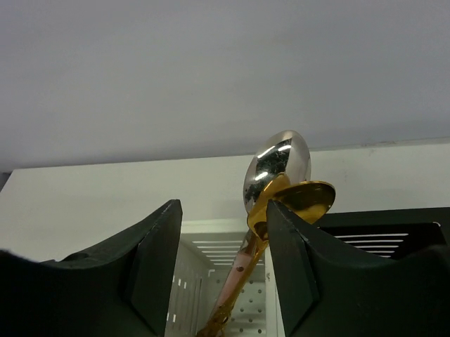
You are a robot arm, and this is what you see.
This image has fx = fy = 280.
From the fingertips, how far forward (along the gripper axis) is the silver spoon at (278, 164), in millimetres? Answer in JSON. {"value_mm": 25}
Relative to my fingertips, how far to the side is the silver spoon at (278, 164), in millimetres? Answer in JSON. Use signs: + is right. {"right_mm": 32}
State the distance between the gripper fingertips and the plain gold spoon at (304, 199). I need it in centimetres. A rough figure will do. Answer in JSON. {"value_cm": 4}
